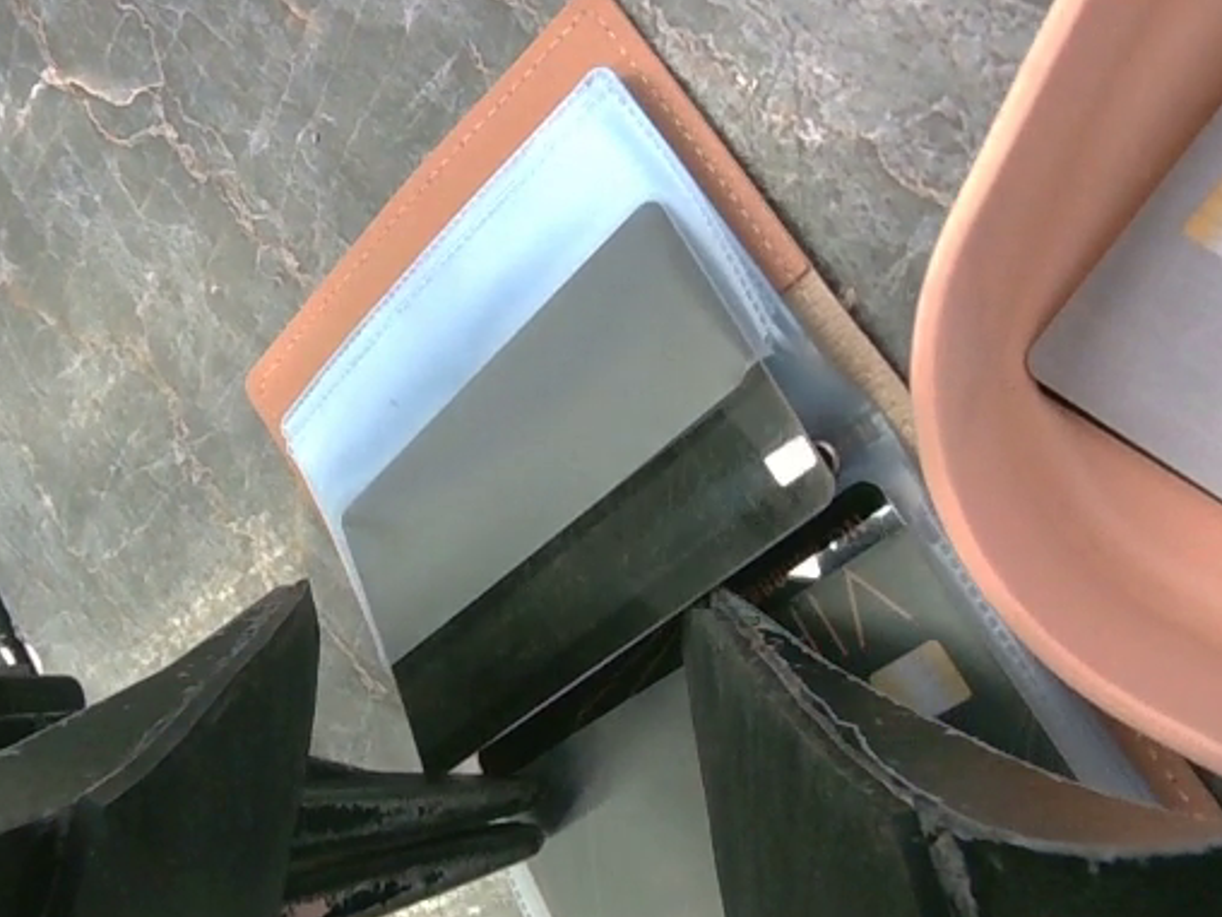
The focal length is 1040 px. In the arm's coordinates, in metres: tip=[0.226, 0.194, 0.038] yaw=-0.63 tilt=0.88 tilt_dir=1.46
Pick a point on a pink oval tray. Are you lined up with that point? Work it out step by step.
Pink oval tray: at (1184, 617)
Spot straight below the gripper: (552, 583)
Offset right in the picture ≈ 0.084 m
Offset up in the picture ≈ 0.008 m, ignoring height (the point only appears below the landing spot because of the viewpoint)
Picture right, in the arm's axes = (cos(yaw), sin(yaw)) = (cos(-0.63), sin(-0.63)) = (0.808, -0.589)
Picture up, in the arm's axes = (-sin(yaw), cos(yaw)) = (0.589, 0.808)
Move = offset right · picture right + offset up · picture up = 0.084 · (0.808, -0.589) + 0.008 · (0.589, 0.808) = (0.073, -0.043) m
Goal = tip + move = (0.226, 0.194) + (0.073, -0.043) = (0.299, 0.151) m
Distance to move = √(0.073² + (-0.043)²) = 0.085 m
Lined up (within 0.02 m)? 0.085 ≥ 0.02, so no
